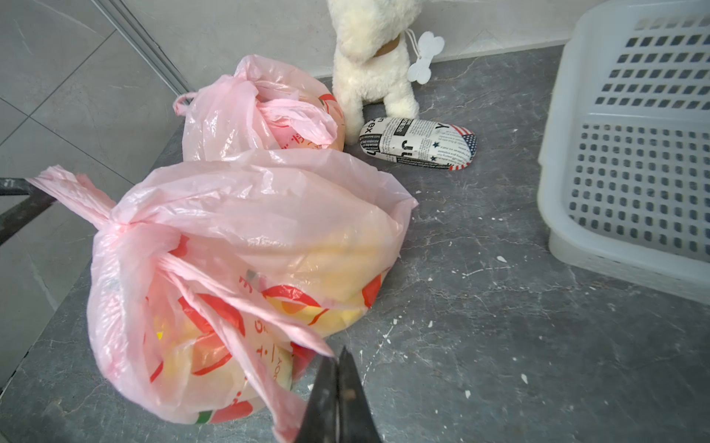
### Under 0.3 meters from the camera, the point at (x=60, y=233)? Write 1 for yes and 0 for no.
0

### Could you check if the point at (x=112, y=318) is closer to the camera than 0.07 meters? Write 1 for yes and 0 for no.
0

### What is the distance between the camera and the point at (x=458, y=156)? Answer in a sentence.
The camera is separated from the point at (x=458, y=156) by 0.305 meters.

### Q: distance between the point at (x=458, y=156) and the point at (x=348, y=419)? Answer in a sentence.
The vector from the point at (x=458, y=156) to the point at (x=348, y=419) has a length of 0.306 meters.

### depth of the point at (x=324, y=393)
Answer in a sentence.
The distance between the lens and the point at (x=324, y=393) is 0.071 meters.

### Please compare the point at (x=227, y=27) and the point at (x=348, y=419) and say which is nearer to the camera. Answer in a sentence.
In this photo, of the point at (x=227, y=27) and the point at (x=348, y=419), the one closer to the camera is the point at (x=348, y=419).

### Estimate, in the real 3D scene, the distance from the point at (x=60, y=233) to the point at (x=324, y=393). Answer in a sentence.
The distance from the point at (x=60, y=233) to the point at (x=324, y=393) is 0.730 meters.

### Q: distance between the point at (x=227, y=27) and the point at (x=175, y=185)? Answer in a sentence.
The estimated distance from the point at (x=175, y=185) to the point at (x=227, y=27) is 0.547 meters.

